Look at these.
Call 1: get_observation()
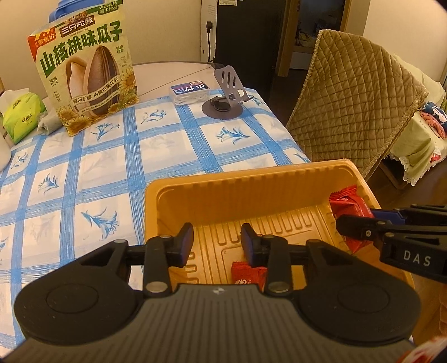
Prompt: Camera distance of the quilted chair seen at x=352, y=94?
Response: approx. 54 centimetres

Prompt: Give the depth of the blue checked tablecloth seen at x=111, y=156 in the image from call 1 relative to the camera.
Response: approx. 33 centimetres

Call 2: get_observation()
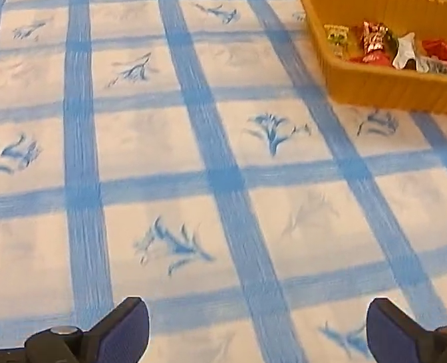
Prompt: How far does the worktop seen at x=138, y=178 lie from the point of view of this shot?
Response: approx. 41 centimetres

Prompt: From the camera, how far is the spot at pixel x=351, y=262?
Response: approx. 37 centimetres

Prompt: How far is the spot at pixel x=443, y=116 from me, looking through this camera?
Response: approx. 52 centimetres

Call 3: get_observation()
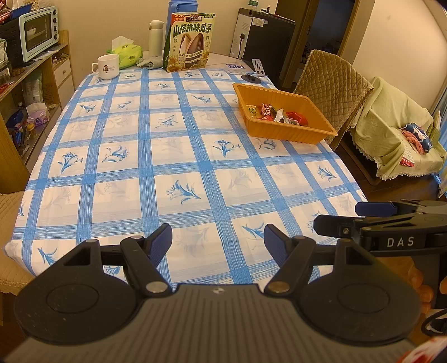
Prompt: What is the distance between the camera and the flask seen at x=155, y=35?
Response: approx. 77 centimetres

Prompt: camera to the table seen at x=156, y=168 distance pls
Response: approx. 40 centimetres

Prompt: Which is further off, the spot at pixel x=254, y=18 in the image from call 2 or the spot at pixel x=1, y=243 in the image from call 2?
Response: the spot at pixel x=254, y=18 in the image from call 2

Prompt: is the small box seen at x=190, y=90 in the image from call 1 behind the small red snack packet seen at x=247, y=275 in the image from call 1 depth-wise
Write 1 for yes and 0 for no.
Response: 1

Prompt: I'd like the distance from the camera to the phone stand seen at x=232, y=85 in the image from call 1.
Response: approx. 38 centimetres

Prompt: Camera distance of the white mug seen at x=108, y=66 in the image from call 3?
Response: approx. 60 centimetres

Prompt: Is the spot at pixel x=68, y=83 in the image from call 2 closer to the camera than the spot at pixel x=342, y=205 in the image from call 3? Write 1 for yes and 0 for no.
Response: 0

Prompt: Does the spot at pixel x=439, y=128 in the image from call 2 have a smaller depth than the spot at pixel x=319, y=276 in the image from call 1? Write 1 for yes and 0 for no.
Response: 0

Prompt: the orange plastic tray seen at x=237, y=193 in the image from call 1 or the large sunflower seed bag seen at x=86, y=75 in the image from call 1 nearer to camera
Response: the orange plastic tray

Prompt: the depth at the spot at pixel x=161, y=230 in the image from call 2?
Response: approx. 38 centimetres

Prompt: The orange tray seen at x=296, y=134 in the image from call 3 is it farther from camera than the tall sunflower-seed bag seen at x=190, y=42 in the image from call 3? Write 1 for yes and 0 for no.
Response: 0

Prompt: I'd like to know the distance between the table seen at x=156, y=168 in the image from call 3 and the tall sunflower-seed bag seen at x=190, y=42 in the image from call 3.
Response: approx. 57 centimetres

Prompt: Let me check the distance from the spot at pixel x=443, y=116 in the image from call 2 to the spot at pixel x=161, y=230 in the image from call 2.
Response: approx. 35 centimetres

